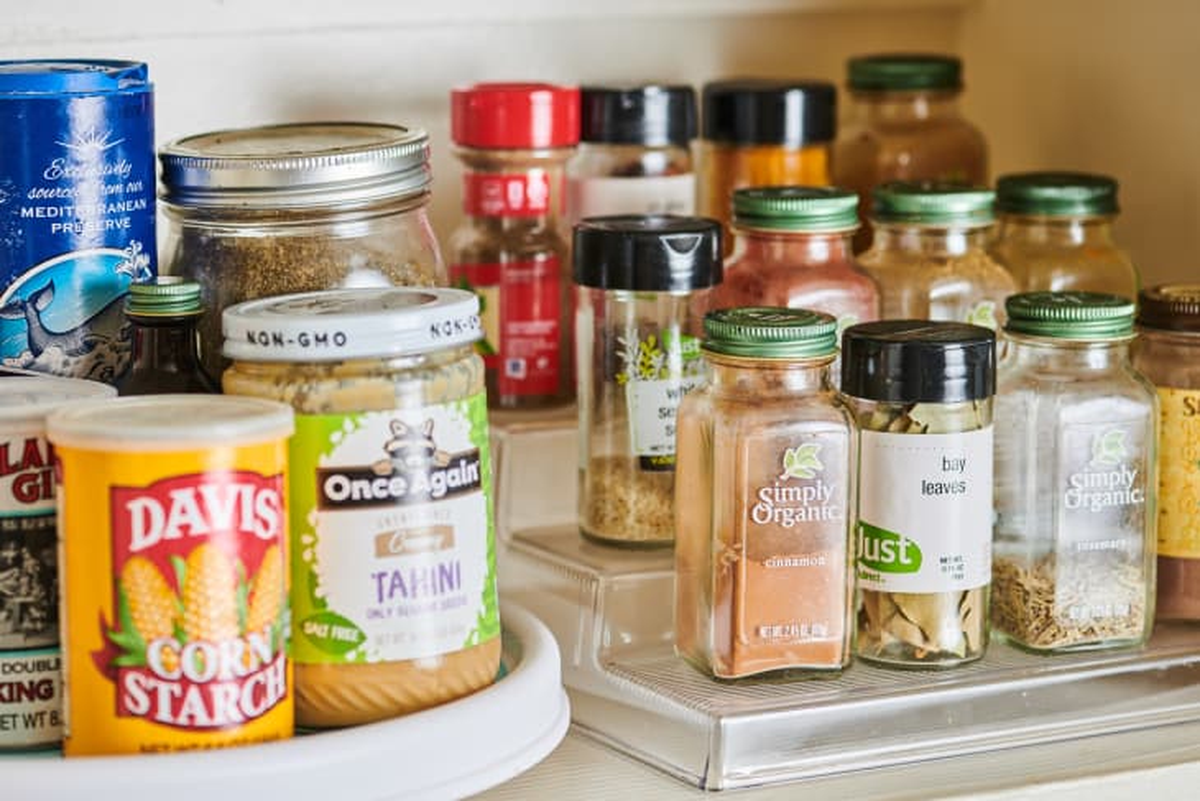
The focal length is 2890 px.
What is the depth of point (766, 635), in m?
0.913
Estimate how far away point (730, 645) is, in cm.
91.5
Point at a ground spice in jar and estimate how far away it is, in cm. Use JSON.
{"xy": [765, 499], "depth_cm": 89.8}
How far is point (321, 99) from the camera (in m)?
1.104
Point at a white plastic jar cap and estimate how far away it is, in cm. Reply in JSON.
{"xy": [349, 324], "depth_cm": 82.1}
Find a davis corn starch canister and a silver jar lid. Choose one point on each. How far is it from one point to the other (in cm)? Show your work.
Davis corn starch canister: at (175, 573), depth: about 80.0 cm
Silver jar lid: at (296, 165), depth: about 88.0 cm
Offset across the image: about 12.2 cm
Depth offset = 88.0 - 80.0 = 8.0 cm
Distance = sqrt(offset across the image^2 + depth offset^2) = sqrt(12.2^2 + 8.0^2) = 14.6 cm
